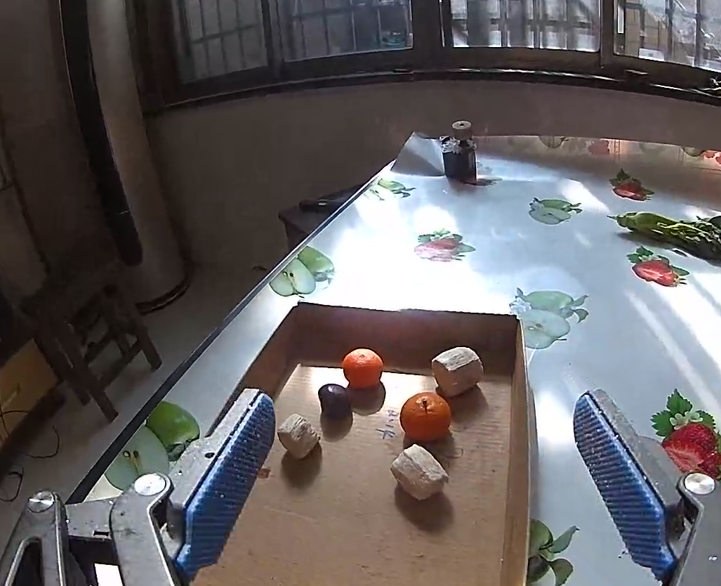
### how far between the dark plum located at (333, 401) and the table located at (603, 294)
approx. 0.29 meters

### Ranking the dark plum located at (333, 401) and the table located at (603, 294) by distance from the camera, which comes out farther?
the table

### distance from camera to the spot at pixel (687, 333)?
approx. 0.32 meters

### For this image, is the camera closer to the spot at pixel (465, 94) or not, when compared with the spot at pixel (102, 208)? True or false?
true

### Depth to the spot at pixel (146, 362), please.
approx. 1.59 meters

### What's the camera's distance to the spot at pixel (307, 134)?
approx. 1.54 meters

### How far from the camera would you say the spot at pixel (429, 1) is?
approx. 1.24 meters

